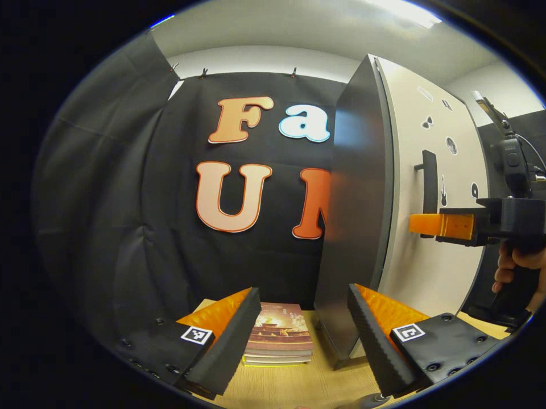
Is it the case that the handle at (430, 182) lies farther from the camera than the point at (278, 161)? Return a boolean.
false
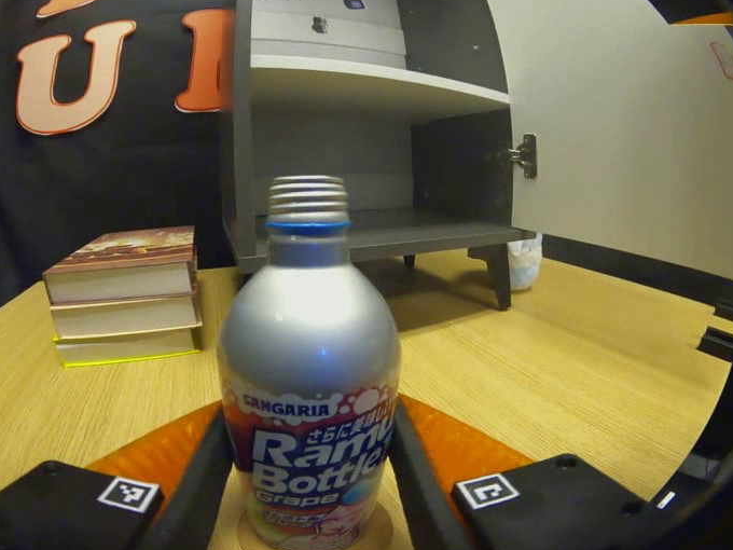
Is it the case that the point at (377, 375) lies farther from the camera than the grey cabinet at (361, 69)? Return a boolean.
false
